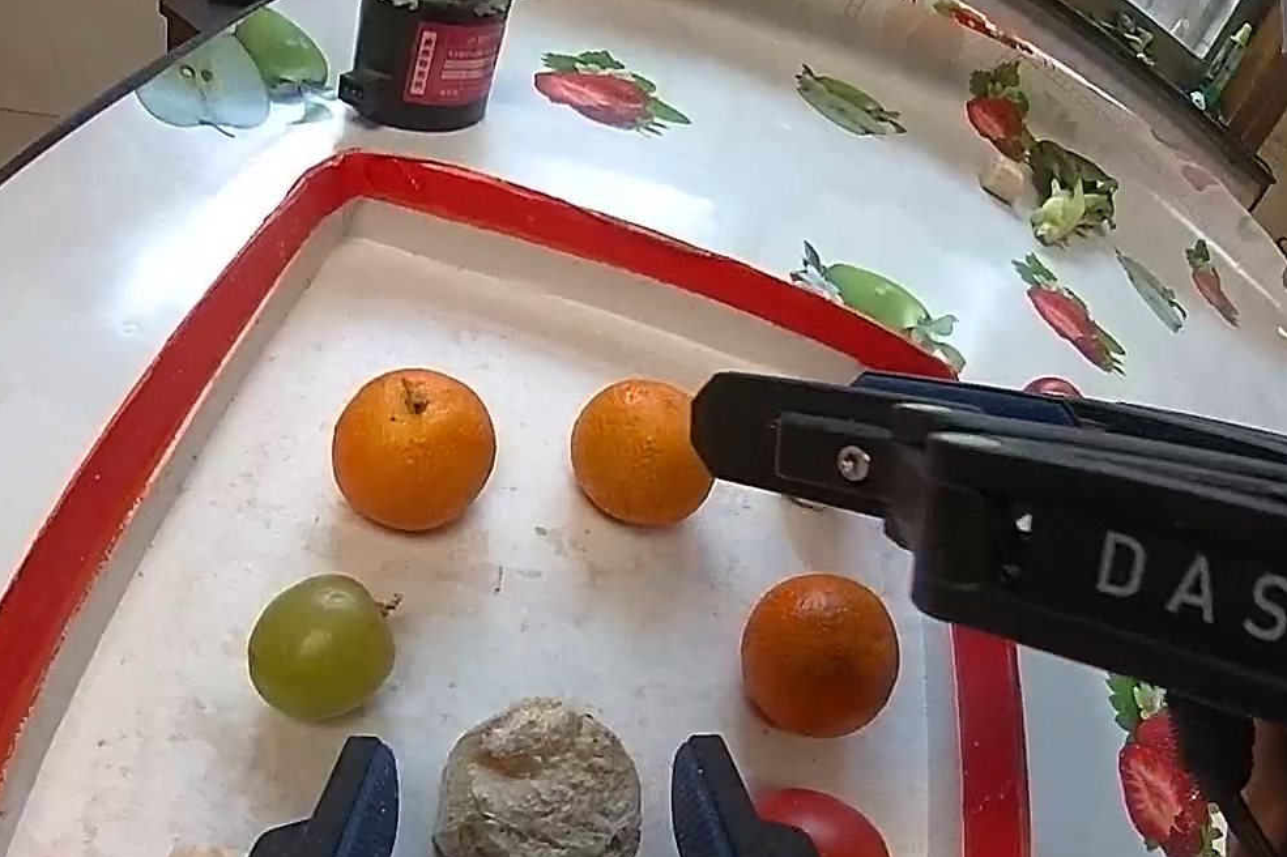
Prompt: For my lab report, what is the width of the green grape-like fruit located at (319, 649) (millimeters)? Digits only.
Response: 25

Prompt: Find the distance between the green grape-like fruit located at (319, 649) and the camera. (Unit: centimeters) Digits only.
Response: 14

